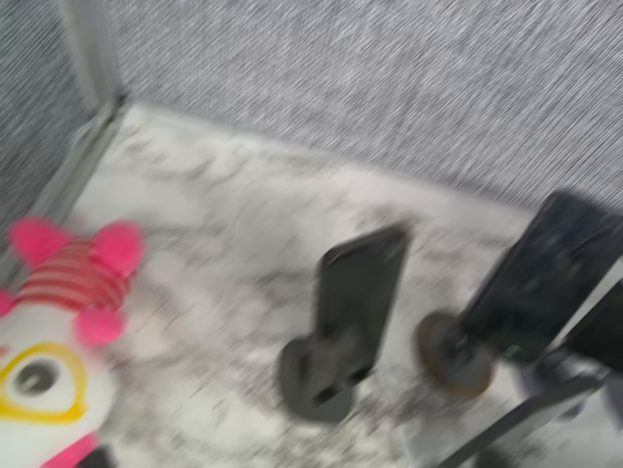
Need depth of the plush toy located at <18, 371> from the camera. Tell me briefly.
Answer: That's 22.8 centimeters.
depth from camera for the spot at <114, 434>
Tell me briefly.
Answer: Somewhere near 29.2 centimeters.
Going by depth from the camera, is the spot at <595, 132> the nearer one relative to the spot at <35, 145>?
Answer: No.
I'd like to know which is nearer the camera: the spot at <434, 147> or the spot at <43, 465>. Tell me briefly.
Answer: Going with the spot at <43, 465>.
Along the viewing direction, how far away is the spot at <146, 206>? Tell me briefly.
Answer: Estimated at 41.8 centimeters.
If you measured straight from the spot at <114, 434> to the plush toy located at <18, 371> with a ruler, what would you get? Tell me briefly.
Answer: Estimated: 10.1 centimeters.
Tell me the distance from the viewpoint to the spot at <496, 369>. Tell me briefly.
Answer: It's about 42.3 centimeters away.
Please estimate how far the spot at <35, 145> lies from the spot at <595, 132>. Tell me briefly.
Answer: About 72.3 centimeters apart.
